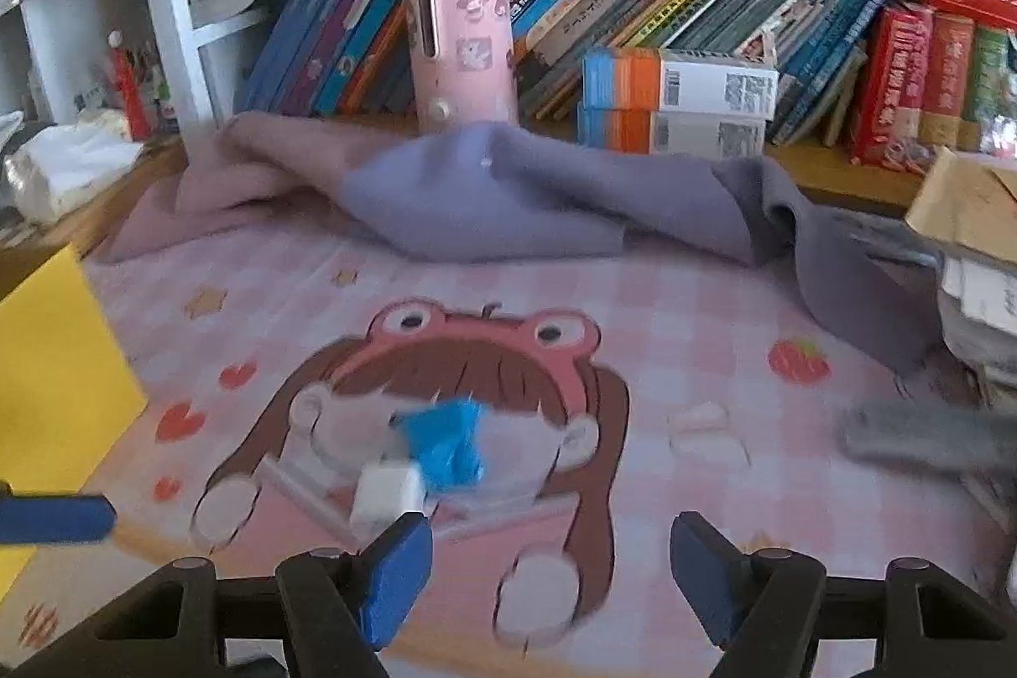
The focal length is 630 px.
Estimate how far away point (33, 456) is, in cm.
24.8
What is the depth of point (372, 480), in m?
0.26
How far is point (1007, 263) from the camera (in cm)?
25.6
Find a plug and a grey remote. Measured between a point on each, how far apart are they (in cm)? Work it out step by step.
Plug: at (387, 493), depth ≈ 25.6 cm
Grey remote: at (930, 443), depth ≈ 26.8 cm
Gap in the image plane ≈ 25.8 cm
Depth gap = 26.8 − 25.6 = 1.2 cm
Total distance = √(gap in the image plane² + depth gap²) = √(25.8² + 1.2²) = 25.8 cm
